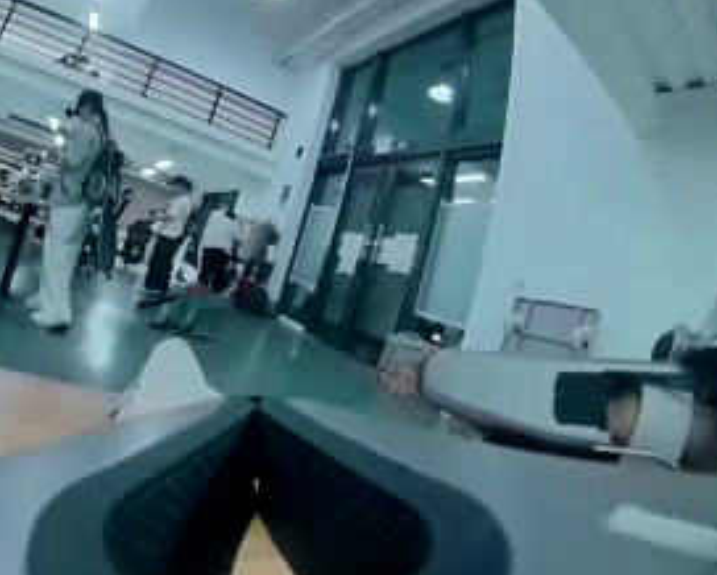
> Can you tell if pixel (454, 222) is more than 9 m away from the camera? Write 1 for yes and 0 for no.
0
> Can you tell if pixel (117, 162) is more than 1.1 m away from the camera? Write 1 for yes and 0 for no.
1
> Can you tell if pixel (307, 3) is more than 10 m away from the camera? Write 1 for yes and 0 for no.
0
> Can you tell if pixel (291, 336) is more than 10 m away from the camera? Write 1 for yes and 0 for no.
0
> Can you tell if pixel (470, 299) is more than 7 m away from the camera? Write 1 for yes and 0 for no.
0
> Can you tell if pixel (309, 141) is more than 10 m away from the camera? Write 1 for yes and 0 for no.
0
